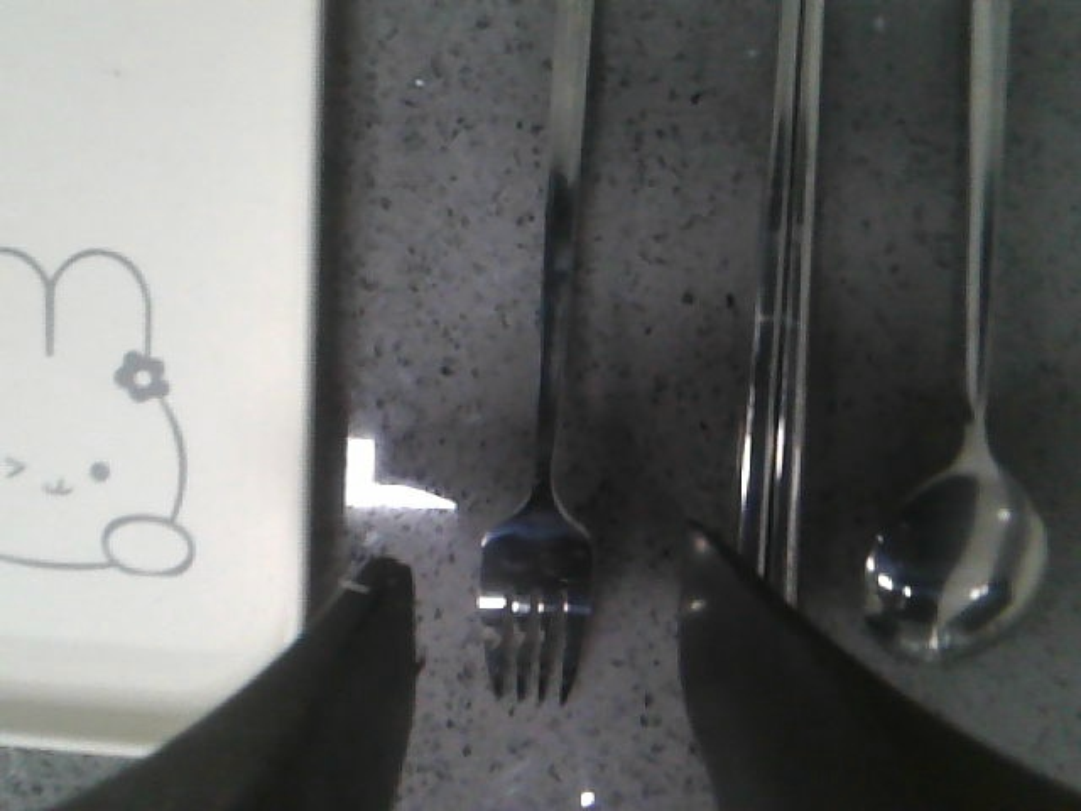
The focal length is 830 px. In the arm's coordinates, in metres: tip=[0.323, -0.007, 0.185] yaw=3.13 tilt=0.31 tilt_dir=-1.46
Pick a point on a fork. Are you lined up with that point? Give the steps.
Fork: at (534, 607)
Where the gripper would land: (566, 518)
Offset right in the picture ≈ -0.007 m
Offset up in the picture ≈ -0.019 m
Picture right, in the arm's axes = (cos(yaw), sin(yaw)) = (cos(3.13), sin(3.13)) = (-1.000, 0.012)
Picture up, in the arm's axes = (-sin(yaw), cos(yaw)) = (-0.012, -1.000)
Move = offset right × picture right + offset up × picture up = -0.007 × (-1.000, 0.012) + (-0.019) × (-0.012, -1.000) = (0.007, 0.019) m
Target = tip + move = (0.323, -0.007) + (0.007, 0.019) = (0.330, 0.012) m
Distance to move = √(0.007² + 0.019²) = 0.02025 m
Lined up (within 0.02 m)? 0.02025 ≥ 0.02, so no
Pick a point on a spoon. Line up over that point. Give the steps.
Spoon: at (955, 570)
Where the gripper would land: (566, 518)
Offset right in the picture ≈ 0.083 m
Offset up in the picture ≈ -0.013 m
Picture right, in the arm's axes = (cos(yaw), sin(yaw)) = (cos(3.13), sin(3.13)) = (-1.000, 0.012)
Picture up, in the arm's axes = (-sin(yaw), cos(yaw)) = (-0.012, -1.000)
Move = offset right × picture right + offset up × picture up = 0.083 × (-1.000, 0.012) + (-0.013) × (-0.012, -1.000) = (-0.083, 0.014) m
Target = tip + move = (0.323, -0.007) + (-0.083, 0.014) = (0.240, 0.007) m
Distance to move = √((-0.083)² + 0.014²) = 0.084 m
Lined up to begin with (within 0.02 m)? 0.084 ≥ 0.02, so no
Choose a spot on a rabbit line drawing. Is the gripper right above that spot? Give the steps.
Rabbit line drawing: at (92, 438)
Where the gripper would land: (566, 518)
Offset right in the picture ≈ -0.106 m
Offset up in the picture ≈ 0.019 m
Picture right, in the arm's axes = (cos(yaw), sin(yaw)) = (cos(3.13), sin(3.13)) = (-1.000, 0.012)
Picture up, in the arm's axes = (-sin(yaw), cos(yaw)) = (-0.012, -1.000)
Move = offset right × picture right + offset up × picture up = -0.106 × (-1.000, 0.012) + 0.019 × (-0.012, -1.000) = (0.106, -0.020) m
Target = tip + move = (0.323, -0.007) + (0.106, -0.020) = (0.429, -0.027) m
Distance to move = √(0.106² + (-0.020)²) = 0.108 m
Lined up (within 0.02 m)? 0.108 ≥ 0.02, so no
